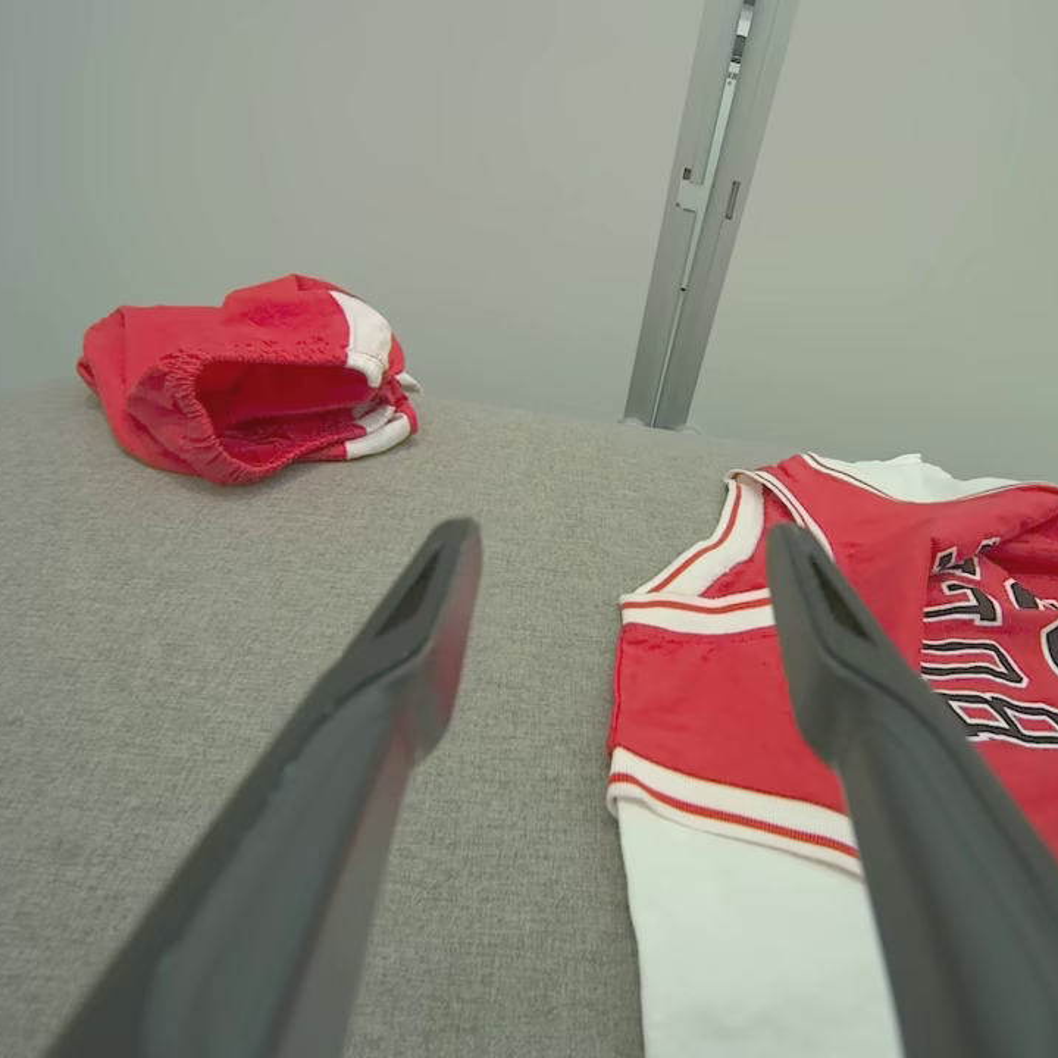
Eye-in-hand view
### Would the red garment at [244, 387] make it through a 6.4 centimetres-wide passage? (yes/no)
No

